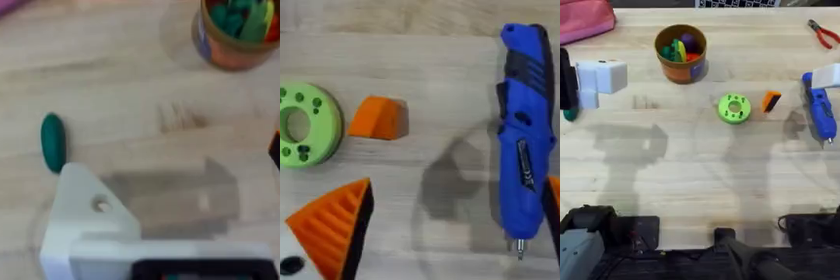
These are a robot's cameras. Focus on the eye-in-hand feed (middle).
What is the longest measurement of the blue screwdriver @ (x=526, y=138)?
20.0 cm
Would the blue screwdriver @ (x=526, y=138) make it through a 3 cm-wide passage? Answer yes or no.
No
